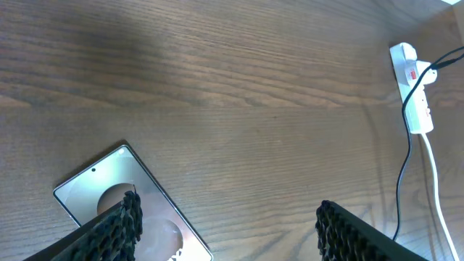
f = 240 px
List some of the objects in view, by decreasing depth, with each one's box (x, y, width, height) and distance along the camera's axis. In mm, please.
- white power strip: [390, 43, 47, 91], 509 mm
- silver metal plate: [54, 145, 158, 116], 248 mm

